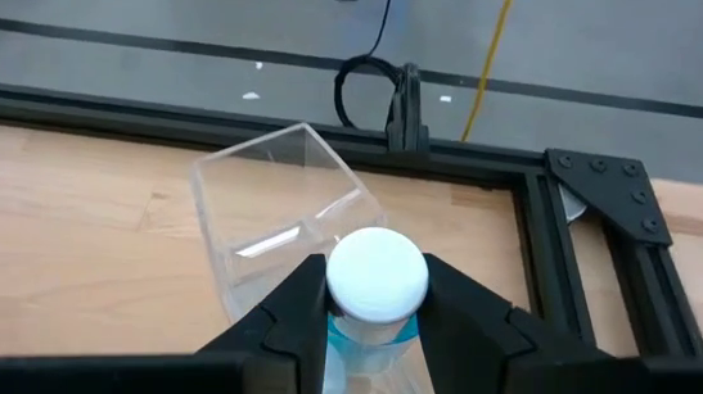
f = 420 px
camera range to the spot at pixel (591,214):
10.5 in
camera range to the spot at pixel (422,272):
3.6 in
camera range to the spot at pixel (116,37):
62.2 in
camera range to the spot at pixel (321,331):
3.3 in
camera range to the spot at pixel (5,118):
10.2 in
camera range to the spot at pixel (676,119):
62.2 in
